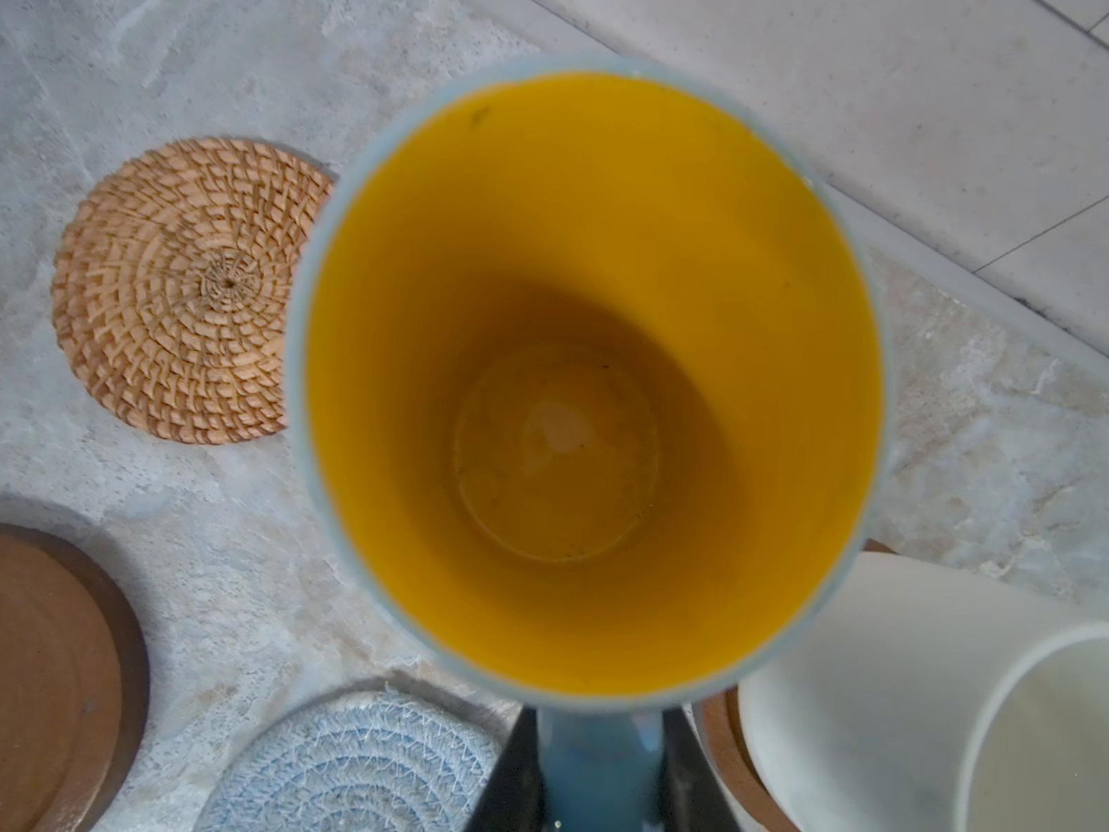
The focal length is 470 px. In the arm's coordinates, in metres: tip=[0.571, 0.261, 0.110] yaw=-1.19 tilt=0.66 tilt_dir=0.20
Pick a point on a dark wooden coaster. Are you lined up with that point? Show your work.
Dark wooden coaster: at (48, 654)
Going straight down, the gripper lands at: (584, 716)
Error right in the image ≈ -0.159 m
Error up in the image ≈ 0.001 m
Image right, in the arm's axes = (cos(yaw), sin(yaw)) = (cos(-1.19), sin(-1.19)) = (0.372, -0.928)
Image up, in the arm's axes = (-sin(yaw), cos(yaw)) = (0.928, 0.372)
Move = error right · image right + error up · image up = -0.159 · (0.372, -0.928) + 0.001 · (0.928, 0.372) = (-0.058, 0.148) m
Goal = tip + move = (0.571, 0.261) + (-0.058, 0.148) = (0.513, 0.409) m
Distance to move = √((-0.058)² + 0.148²) = 0.159 m
Lined up (within 0.02 m)? 0.159 ≥ 0.02, so no
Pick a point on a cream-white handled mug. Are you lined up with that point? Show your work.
Cream-white handled mug: at (958, 706)
Going straight down, the gripper lands at: (584, 716)
Error right in the image ≈ 0.077 m
Error up in the image ≈ 0.001 m
Image right, in the arm's axes = (cos(yaw), sin(yaw)) = (cos(-1.19), sin(-1.19)) = (0.372, -0.928)
Image up, in the arm's axes = (-sin(yaw), cos(yaw)) = (0.928, 0.372)
Move = error right · image right + error up · image up = 0.077 · (0.372, -0.928) + 0.001 · (0.928, 0.372) = (0.030, -0.071) m
Goal = tip + move = (0.571, 0.261) + (0.030, -0.071) = (0.601, 0.190) m
Distance to move = √(0.030² + (-0.071)²) = 0.077 m
Lined up (within 0.02 m)? 0.077 ≥ 0.02, so no
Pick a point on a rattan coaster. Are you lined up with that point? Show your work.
Rattan coaster: at (181, 244)
Going straight down, the gripper lands at: (584, 716)
Error right in the image ≈ -0.136 m
Error up in the image ≈ 0.132 m
Image right, in the arm's axes = (cos(yaw), sin(yaw)) = (cos(-1.19), sin(-1.19)) = (0.372, -0.928)
Image up, in the arm's axes = (-sin(yaw), cos(yaw)) = (0.928, 0.372)
Move = error right · image right + error up · image up = -0.136 · (0.372, -0.928) + 0.132 · (0.928, 0.372) = (0.072, 0.175) m
Goal = tip + move = (0.571, 0.261) + (0.072, 0.175) = (0.643, 0.436) m
Distance to move = √(0.072² + 0.175²) = 0.189 m
Lined up (within 0.02 m)? 0.189 ≥ 0.02, so no
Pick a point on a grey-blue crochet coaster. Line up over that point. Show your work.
Grey-blue crochet coaster: at (367, 760)
Going straight down, the gripper lands at: (584, 716)
Error right in the image ≈ -0.063 m
Error up in the image ≈ -0.036 m
Image right, in the arm's axes = (cos(yaw), sin(yaw)) = (cos(-1.19), sin(-1.19)) = (0.372, -0.928)
Image up, in the arm's axes = (-sin(yaw), cos(yaw)) = (0.928, 0.372)
Move = error right · image right + error up · image up = -0.063 · (0.372, -0.928) + (-0.036) · (0.928, 0.372) = (-0.057, 0.045) m
Goal = tip + move = (0.571, 0.261) + (-0.057, 0.045) = (0.514, 0.306) m
Distance to move = √((-0.057)² + 0.045²) = 0.073 m
Lined up before moving (within 0.02 m)? 0.073 ≥ 0.02, so no
